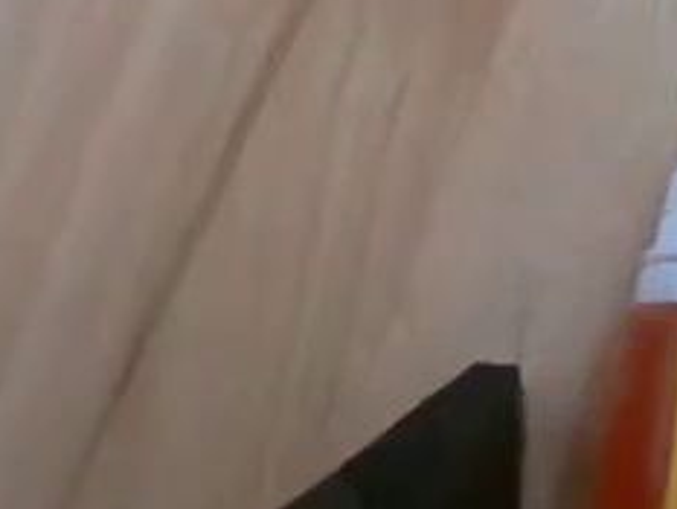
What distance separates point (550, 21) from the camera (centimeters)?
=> From the viewpoint of this photo, point (550, 21) is 11.2 cm away.
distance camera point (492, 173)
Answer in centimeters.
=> The estimated depth of point (492, 173) from the camera is 10.9 cm.
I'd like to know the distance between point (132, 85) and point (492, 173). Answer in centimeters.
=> In the real scene, point (132, 85) and point (492, 173) are separated by 4.4 cm, point to point.
